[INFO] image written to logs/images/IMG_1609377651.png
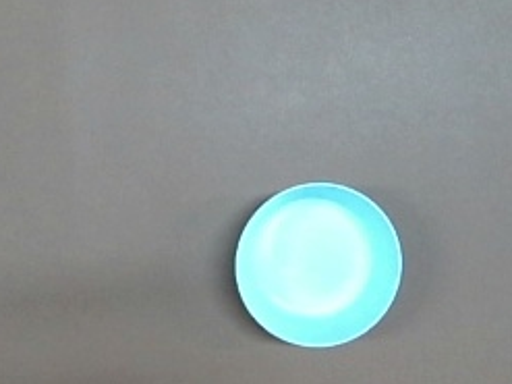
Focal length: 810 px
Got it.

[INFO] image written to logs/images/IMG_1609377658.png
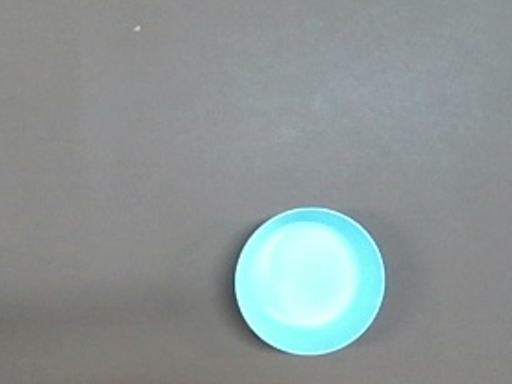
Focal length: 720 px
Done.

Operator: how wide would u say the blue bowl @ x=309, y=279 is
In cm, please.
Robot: 12.3 centimetres
